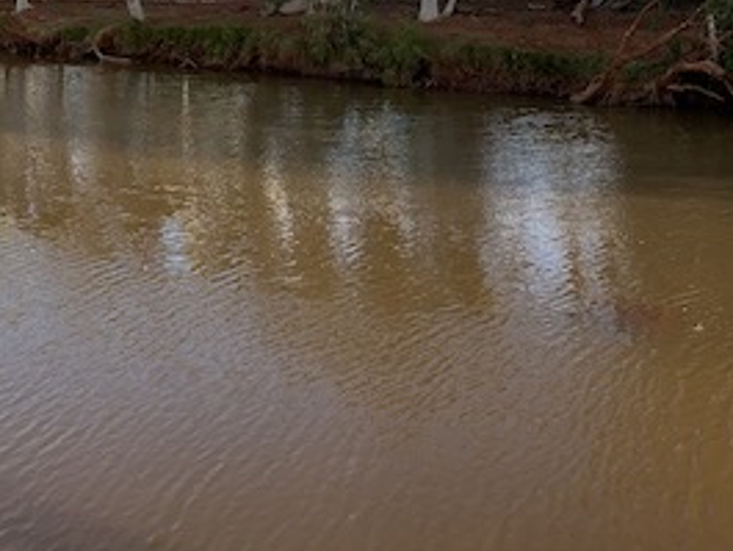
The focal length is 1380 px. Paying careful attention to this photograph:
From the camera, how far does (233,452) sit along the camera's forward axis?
10062 millimetres

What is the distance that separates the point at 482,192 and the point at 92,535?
43.4ft

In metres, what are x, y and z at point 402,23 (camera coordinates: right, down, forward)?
(1.42, -8.15, 45.05)

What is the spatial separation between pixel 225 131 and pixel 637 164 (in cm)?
915

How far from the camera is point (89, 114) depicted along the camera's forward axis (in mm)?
32830

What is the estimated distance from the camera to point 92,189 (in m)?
21.5

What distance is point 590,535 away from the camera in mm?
8367

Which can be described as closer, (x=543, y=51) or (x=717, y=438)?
(x=717, y=438)

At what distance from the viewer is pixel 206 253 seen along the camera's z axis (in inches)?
662

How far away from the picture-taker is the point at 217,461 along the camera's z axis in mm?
9920

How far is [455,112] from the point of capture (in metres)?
33.7

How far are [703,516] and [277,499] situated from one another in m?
2.67

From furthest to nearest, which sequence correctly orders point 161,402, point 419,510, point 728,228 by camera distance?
1. point 728,228
2. point 161,402
3. point 419,510

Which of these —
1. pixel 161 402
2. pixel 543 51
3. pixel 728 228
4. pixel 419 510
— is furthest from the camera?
pixel 543 51

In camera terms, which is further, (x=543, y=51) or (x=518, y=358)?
(x=543, y=51)

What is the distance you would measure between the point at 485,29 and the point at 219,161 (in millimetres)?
20589

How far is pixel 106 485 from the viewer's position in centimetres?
953

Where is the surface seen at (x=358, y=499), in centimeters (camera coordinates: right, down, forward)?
(4, 139, 911)

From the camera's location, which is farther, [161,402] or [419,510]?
[161,402]

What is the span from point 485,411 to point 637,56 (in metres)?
27.4

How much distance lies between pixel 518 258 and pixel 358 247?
2.00 meters

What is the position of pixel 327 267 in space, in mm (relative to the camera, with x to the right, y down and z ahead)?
(-282, -121, 15976)

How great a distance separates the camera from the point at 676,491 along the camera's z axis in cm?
900
